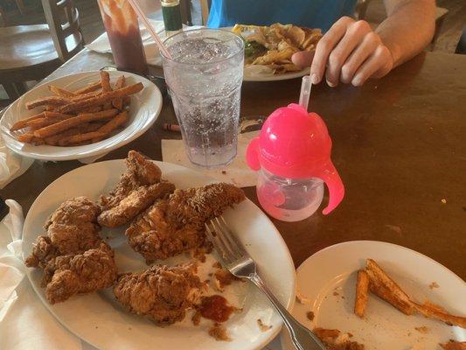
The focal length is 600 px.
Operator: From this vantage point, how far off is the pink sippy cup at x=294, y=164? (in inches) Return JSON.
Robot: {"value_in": 21.3}
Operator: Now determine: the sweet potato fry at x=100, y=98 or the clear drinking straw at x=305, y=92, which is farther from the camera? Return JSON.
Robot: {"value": "sweet potato fry"}
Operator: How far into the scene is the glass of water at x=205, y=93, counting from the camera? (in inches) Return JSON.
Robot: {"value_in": 24.7}
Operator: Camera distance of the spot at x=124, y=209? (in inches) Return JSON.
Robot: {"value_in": 22.5}
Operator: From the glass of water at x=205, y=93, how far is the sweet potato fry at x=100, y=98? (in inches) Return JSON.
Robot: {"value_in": 5.5}
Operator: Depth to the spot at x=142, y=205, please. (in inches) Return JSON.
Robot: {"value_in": 22.8}
